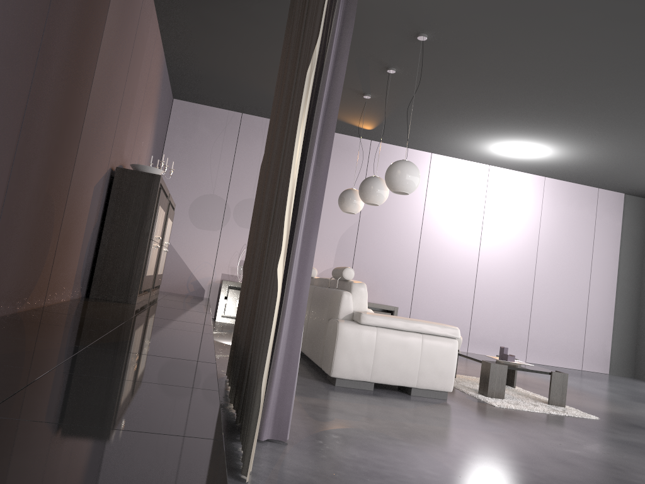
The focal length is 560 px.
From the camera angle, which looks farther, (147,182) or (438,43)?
(438,43)

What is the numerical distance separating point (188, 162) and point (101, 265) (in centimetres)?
370

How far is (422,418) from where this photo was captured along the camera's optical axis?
10.8 ft

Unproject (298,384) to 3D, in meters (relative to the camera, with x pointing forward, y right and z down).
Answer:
(3.76, -0.16, 1.15)

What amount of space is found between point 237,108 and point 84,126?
4635 millimetres

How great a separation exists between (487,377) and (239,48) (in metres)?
4.03

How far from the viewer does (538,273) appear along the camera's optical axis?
8952 millimetres

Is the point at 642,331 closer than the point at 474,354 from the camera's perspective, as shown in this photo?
No

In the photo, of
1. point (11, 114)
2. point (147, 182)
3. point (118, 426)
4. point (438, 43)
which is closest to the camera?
point (118, 426)

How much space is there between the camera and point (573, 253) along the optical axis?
912 centimetres

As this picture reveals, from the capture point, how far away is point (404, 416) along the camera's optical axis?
328 centimetres

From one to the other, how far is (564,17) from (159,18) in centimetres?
368

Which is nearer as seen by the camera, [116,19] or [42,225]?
[42,225]

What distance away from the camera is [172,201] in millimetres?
6288

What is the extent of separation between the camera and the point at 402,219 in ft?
28.1

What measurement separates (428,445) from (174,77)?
19.0ft

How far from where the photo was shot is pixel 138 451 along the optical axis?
3.54 ft

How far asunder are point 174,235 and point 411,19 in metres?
4.67

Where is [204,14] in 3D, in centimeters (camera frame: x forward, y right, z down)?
(522, -111, -187)

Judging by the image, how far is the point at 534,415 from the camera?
400cm

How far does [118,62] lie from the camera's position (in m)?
4.12

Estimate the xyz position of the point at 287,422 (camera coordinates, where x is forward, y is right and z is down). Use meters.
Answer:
(2.33, -0.15, 0.87)

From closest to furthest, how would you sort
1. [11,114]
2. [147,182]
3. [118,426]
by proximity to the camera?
[118,426]
[11,114]
[147,182]
